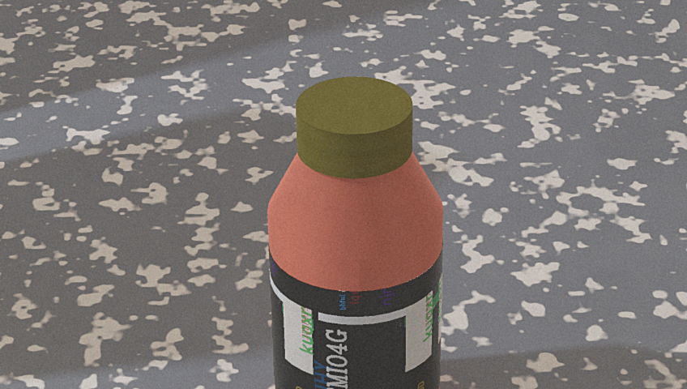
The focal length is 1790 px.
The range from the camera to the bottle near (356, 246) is 0.455 metres.
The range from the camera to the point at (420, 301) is 0.472 metres.
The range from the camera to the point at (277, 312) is 0.481 metres.
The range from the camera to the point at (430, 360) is 0.487 metres.
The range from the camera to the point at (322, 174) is 0.456 metres.
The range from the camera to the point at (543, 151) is 0.638 metres.
